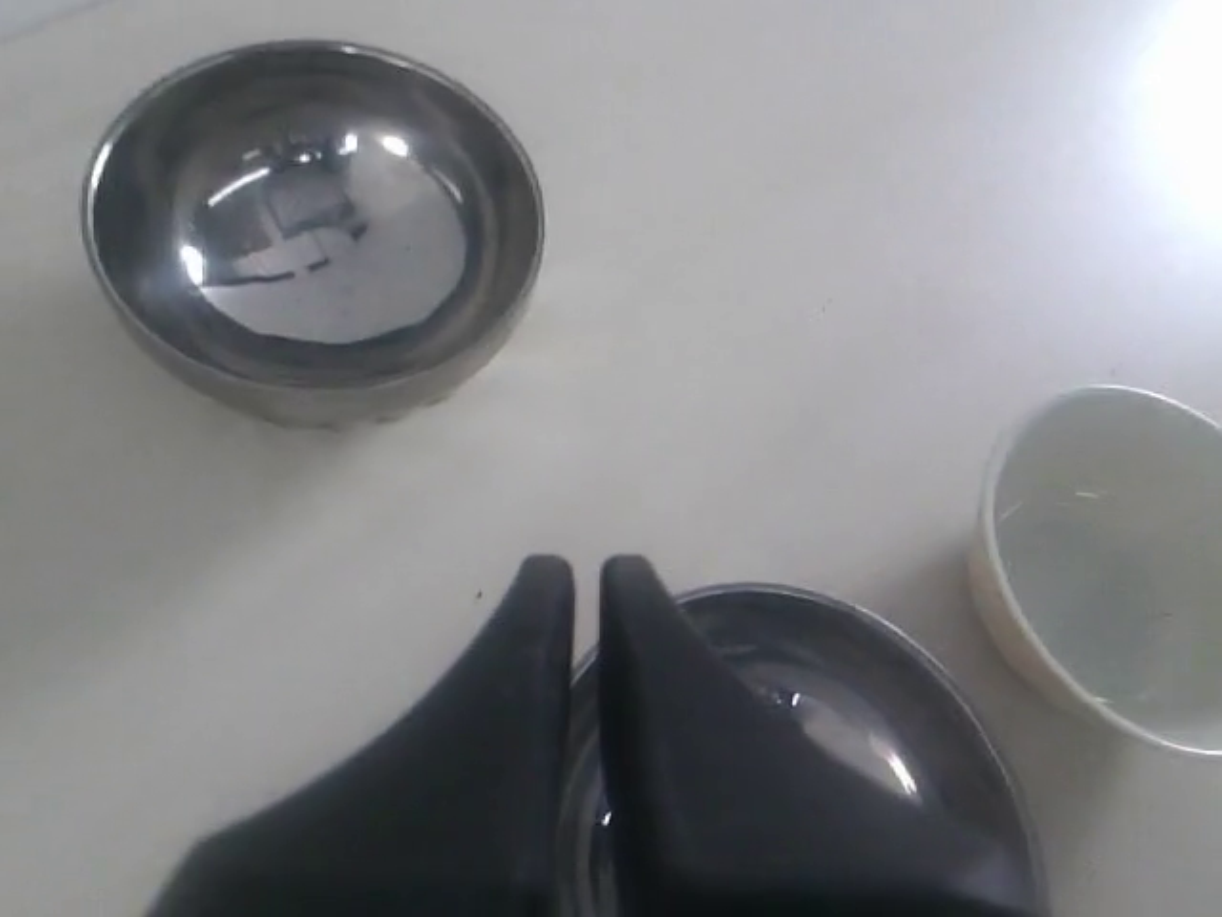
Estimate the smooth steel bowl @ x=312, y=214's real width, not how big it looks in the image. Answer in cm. Roughly 15.2 cm.
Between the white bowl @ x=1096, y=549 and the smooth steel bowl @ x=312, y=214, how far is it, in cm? Best guess: 32.7 cm.
